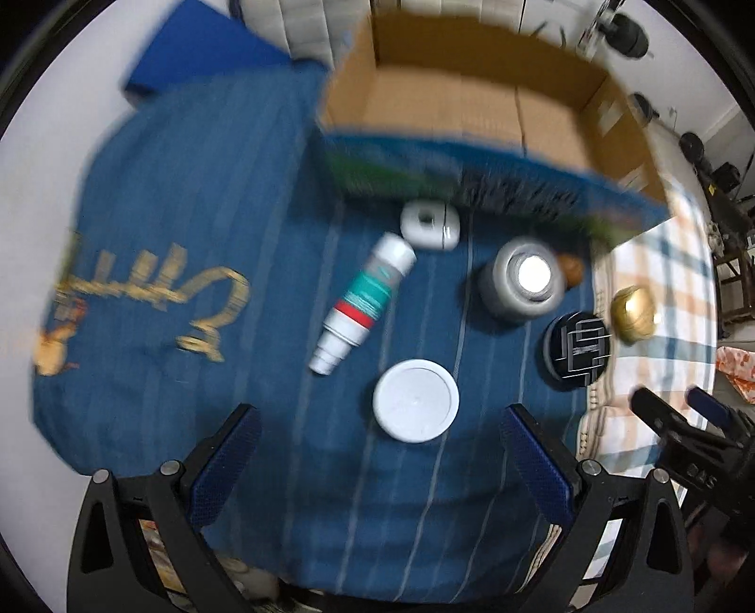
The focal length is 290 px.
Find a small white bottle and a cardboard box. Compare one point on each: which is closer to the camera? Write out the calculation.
Small white bottle: pixel (360, 307), depth ≈ 23.2 cm
Cardboard box: pixel (465, 111), depth ≈ 26.9 cm
Depths: 23.2 < 26.9
Answer: small white bottle
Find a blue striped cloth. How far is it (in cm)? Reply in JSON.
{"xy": [216, 171], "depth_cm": 26.9}
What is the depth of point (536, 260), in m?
0.202
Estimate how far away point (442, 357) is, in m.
0.241
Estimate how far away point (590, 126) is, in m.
0.259
